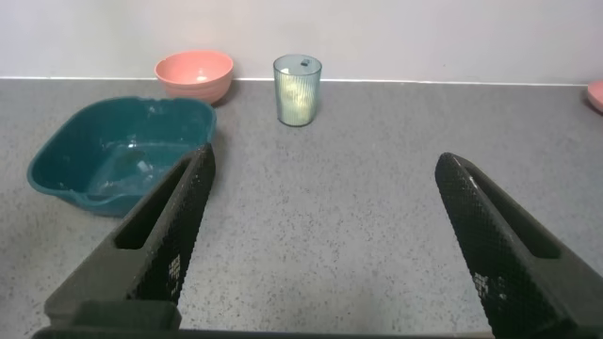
Depth order question: does the surface at (198, 203) come after the cup at (297, 89) going away from the camera? True or false?
=> False
Where along the depth axis is the surface at (182, 133), counting from the camera? Report lengths in centimeters. Number only.
=> 50.8
How far into the scene is the surface at (19, 186), counting from the camera? Report lengths in centimeters. Number only.
=> 44.8
